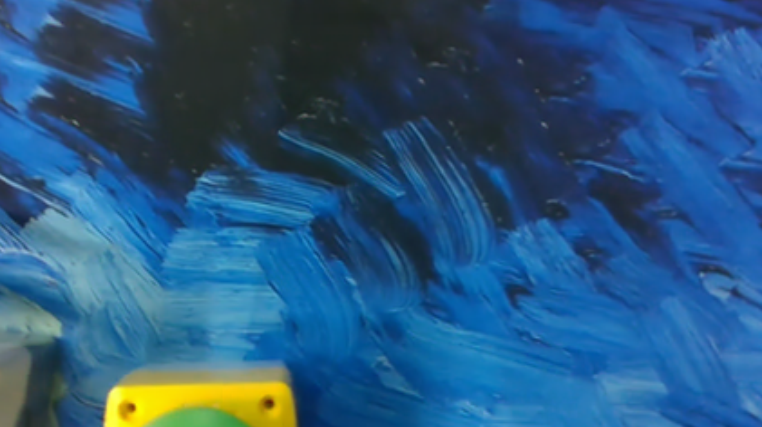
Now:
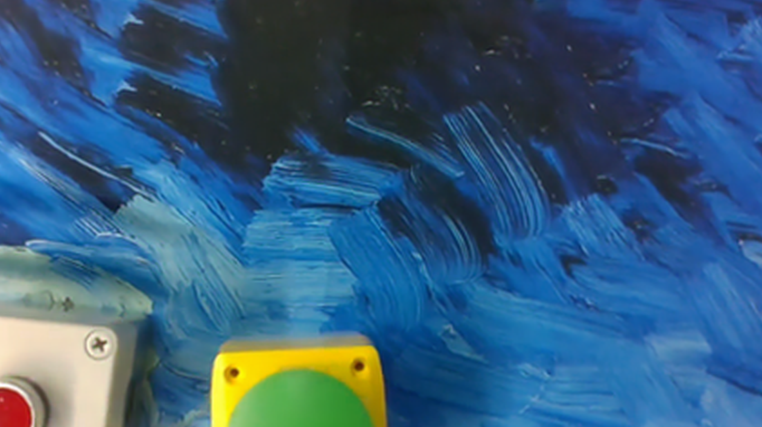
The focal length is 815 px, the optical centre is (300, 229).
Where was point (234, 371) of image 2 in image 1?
[130, 406]
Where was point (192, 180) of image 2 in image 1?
[110, 193]
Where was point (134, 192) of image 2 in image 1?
[47, 206]
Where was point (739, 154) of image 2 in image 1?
[701, 180]
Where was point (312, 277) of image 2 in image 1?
[236, 301]
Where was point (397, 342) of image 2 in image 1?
[326, 374]
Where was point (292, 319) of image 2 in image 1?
[214, 346]
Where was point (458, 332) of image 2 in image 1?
[393, 364]
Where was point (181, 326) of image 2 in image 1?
[93, 351]
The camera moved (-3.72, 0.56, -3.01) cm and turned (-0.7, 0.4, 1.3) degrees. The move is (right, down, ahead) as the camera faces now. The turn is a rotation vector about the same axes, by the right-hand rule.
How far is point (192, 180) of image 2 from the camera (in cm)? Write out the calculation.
Same point in image 1: (110, 193)
Lens distortion: small
Corrected for the turn = (110, 193) rotated by (0.7, -0.4, -1.3) degrees = (103, 187)
Disparity in x = 103 - 192 = -89 px
Pixels from centre = 103 - 300 = -197 px
Depth = (focal length × move right - pixels from centre × move ahead) / disparity = (815 × (-3.72) - (-197) × (-3.01)) / (-89) = (-3031.8 - 592.97) / (-89) = -3624.77 / (-89) = 40.7 cm
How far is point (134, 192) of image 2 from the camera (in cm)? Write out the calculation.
Same point in image 1: (47, 206)
Lens distortion: small
Corrected for the turn = (47, 206) rotated by (0.7, -0.4, -1.3) degrees = (40, 202)
Disparity in x = 40 - 134 = -94 px
Pixels from centre = 40 - 300 = -260 px
Depth = (focal length × move right - pixels from centre × move ahead) / disparity = (815 × (-3.72) - (-260) × (-3.01)) / (-94) = (-3031.8 - 782.6) / (-94) = -3814.4 / (-94) = 40.6 cm
